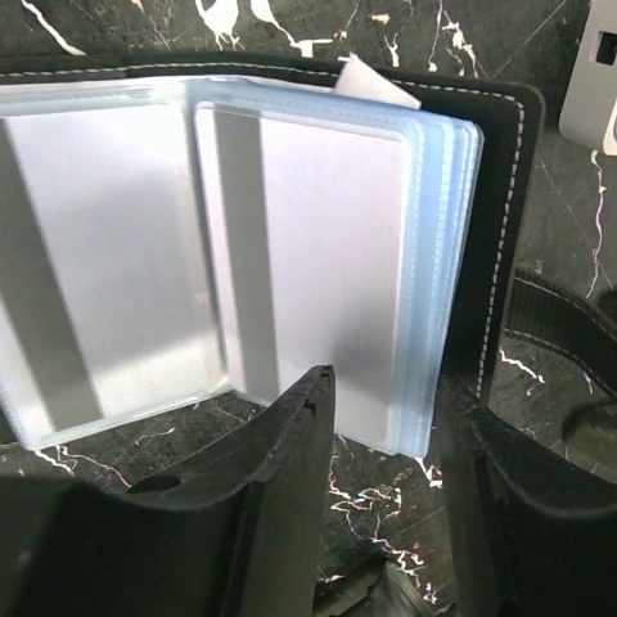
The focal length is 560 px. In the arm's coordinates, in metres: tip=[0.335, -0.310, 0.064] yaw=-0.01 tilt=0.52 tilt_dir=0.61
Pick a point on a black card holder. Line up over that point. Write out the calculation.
Black card holder: pixel (501, 108)
Where the gripper would land: (382, 379)
Offset right in the picture ≈ 0.021 m
Offset up in the picture ≈ 0.071 m
Picture right, in the arm's axes = (cos(yaw), sin(yaw)) = (cos(-0.01), sin(-0.01)) = (1.000, -0.010)
Picture up, in the arm's axes = (-sin(yaw), cos(yaw)) = (0.010, 1.000)
Move = offset right · picture right + offset up · picture up = 0.021 · (1.000, -0.010) + 0.071 · (0.010, 1.000) = (0.022, 0.071) m
Target = tip + move = (0.335, -0.310) + (0.022, 0.071) = (0.357, -0.239) m
Length of the move = √(0.022² + 0.071²) = 0.074 m
Lined up already (within 0.02 m)? 0.074 ≥ 0.02, so no
